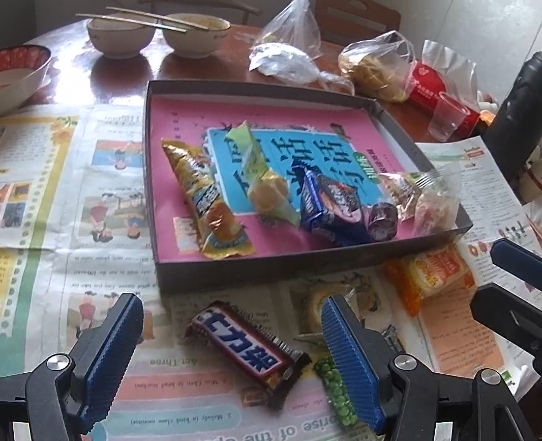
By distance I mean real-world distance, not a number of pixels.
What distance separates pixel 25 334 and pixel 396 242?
26.9cm

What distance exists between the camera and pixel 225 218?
0.668ft

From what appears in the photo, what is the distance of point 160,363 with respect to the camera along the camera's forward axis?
0.538 feet

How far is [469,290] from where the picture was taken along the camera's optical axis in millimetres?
276

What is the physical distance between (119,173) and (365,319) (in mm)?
237

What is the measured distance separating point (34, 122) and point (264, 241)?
0.923 feet

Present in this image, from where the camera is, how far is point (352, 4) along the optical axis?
1064mm

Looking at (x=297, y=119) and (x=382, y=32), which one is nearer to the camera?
(x=297, y=119)

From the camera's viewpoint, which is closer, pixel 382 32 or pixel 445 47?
pixel 445 47

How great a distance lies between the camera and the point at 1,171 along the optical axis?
0.212 m

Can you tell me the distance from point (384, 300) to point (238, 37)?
585 mm

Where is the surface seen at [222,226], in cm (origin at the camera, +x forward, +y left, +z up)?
(20.1, 3.1, -0.4)

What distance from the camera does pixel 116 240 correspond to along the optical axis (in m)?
0.208

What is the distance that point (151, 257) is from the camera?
20.9 cm

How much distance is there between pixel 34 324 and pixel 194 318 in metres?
0.106

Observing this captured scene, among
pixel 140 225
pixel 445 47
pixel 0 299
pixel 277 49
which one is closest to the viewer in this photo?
pixel 0 299

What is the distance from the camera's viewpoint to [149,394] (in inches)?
5.90

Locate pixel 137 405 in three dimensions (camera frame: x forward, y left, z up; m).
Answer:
(0.143, 0.072, -0.105)

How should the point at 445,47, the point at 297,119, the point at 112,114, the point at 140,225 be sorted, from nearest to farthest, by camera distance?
the point at 140,225 < the point at 112,114 < the point at 297,119 < the point at 445,47

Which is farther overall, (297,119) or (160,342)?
(297,119)

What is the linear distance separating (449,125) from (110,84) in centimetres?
54.9

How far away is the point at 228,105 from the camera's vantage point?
34.3cm

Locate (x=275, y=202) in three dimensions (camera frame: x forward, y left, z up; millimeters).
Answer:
(231, -3, 13)
